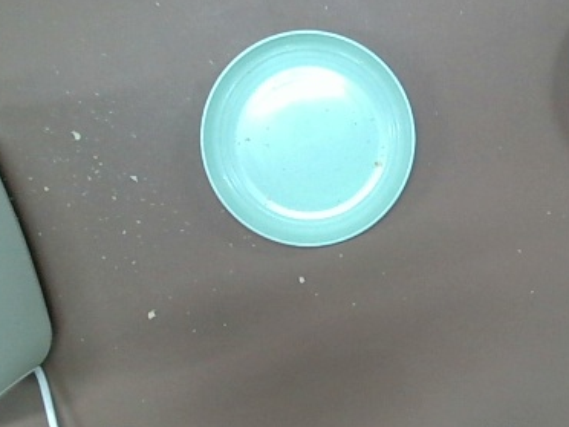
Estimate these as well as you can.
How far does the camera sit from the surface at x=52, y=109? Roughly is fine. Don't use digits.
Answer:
Fifty-eight centimetres.
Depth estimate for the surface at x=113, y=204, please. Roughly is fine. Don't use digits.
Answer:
Fifty-nine centimetres.
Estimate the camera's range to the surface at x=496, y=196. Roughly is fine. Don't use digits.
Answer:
Fifty-eight centimetres.
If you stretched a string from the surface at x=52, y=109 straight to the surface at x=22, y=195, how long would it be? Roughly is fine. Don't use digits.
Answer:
Nine centimetres.
